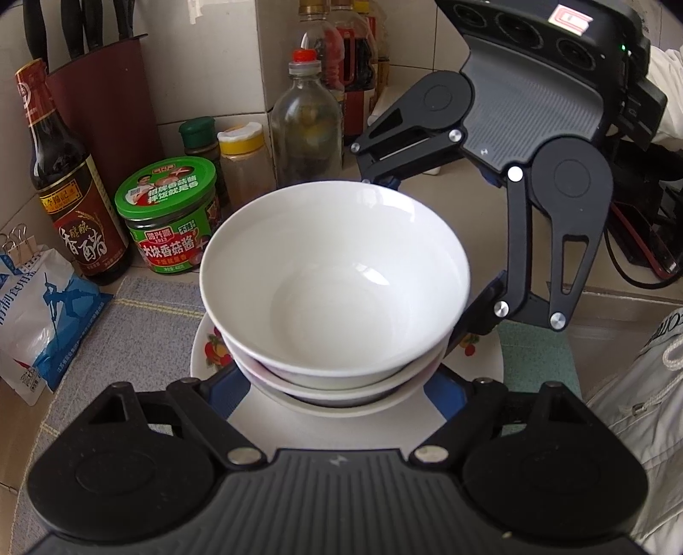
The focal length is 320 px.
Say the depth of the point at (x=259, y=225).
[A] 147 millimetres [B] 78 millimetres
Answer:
A
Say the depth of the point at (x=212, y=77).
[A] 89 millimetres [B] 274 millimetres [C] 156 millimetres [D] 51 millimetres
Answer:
B
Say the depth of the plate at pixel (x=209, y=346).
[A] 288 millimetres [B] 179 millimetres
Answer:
B
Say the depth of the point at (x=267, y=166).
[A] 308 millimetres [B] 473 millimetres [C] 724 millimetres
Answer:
A
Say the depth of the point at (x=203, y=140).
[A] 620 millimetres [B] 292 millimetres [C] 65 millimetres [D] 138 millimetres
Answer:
B
